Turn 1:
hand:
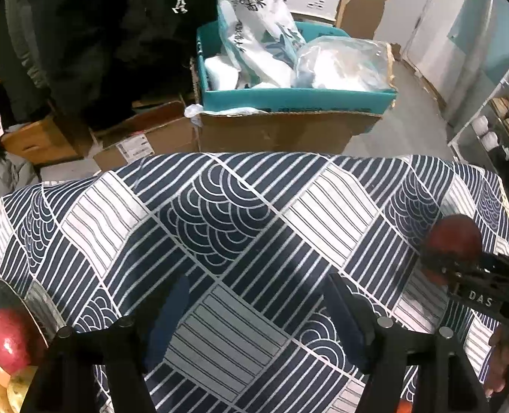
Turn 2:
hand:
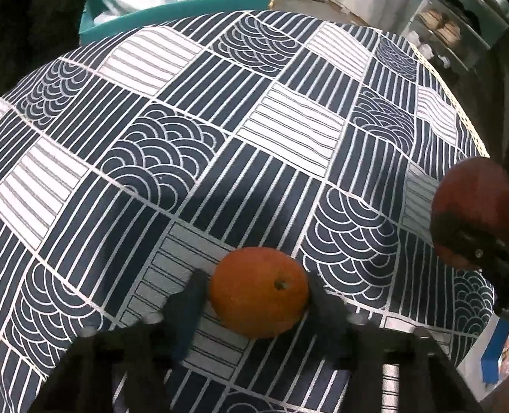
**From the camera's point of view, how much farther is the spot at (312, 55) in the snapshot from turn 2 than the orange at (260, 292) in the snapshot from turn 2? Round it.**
12 cm

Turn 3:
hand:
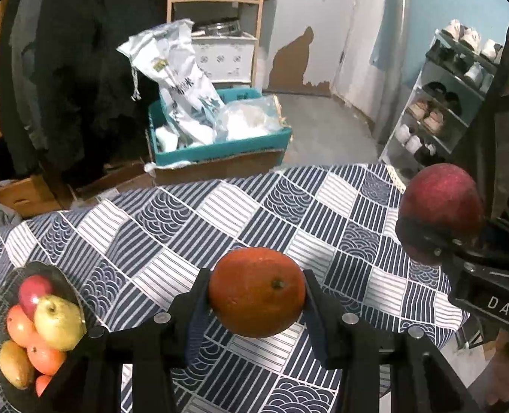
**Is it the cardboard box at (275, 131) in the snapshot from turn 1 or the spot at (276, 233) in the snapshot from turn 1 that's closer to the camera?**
the spot at (276, 233) in the snapshot from turn 1

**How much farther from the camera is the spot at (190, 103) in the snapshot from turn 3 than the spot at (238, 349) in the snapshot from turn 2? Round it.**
39 cm

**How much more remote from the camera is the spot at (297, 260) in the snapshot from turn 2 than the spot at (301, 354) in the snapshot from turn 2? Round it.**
3 cm

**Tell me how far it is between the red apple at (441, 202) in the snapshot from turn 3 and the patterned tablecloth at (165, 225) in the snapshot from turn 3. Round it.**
34 cm

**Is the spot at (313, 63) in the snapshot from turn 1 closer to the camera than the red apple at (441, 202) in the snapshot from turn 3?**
no

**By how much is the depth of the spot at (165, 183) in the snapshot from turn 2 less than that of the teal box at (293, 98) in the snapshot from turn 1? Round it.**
17 cm

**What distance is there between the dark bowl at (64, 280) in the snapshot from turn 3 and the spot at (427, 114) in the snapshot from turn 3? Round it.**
138 cm

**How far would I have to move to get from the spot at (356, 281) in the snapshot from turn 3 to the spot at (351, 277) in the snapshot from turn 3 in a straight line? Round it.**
1 cm

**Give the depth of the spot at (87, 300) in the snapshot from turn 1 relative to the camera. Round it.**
14 cm

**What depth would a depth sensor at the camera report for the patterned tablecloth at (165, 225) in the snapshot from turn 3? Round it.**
33 cm

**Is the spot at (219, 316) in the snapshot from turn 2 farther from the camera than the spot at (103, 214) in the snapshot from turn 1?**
no

